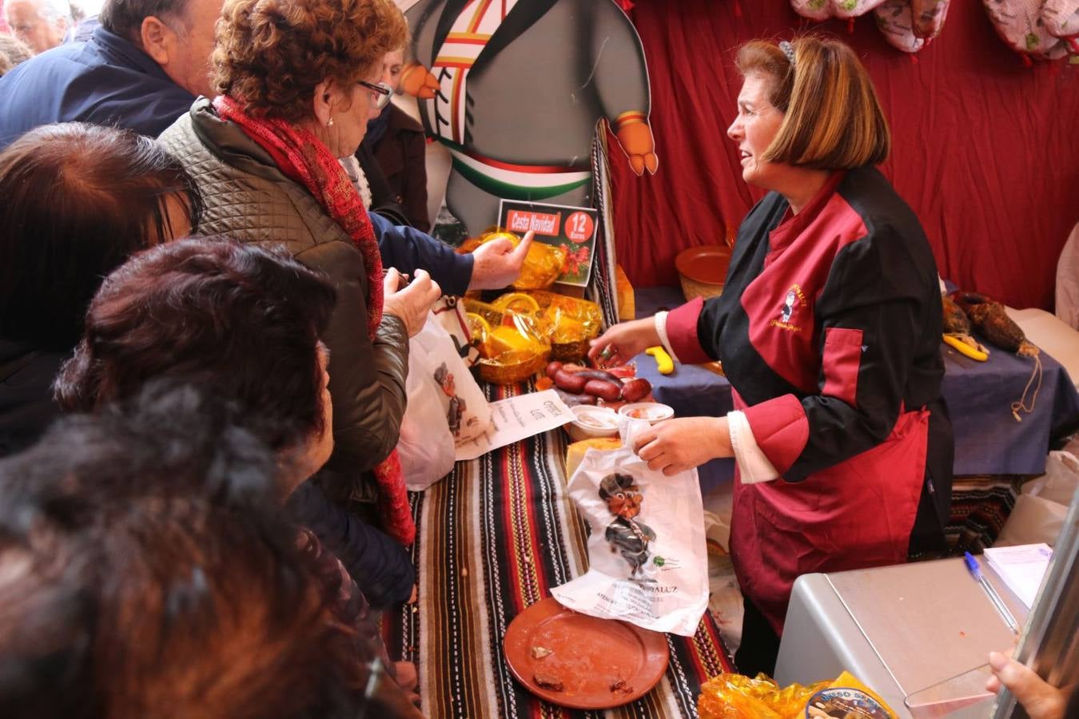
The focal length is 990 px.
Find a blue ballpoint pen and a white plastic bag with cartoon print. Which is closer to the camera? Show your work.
Blue ballpoint pen: at (990, 592), depth ~ 143.0 cm
White plastic bag with cartoon print: at (640, 542), depth ~ 157.7 cm
Comparison: 143.0 < 157.7
Answer: blue ballpoint pen
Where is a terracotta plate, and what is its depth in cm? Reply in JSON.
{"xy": [584, 656], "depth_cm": 146.3}
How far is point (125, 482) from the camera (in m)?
0.689
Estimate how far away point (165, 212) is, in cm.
119.1
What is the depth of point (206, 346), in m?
0.946
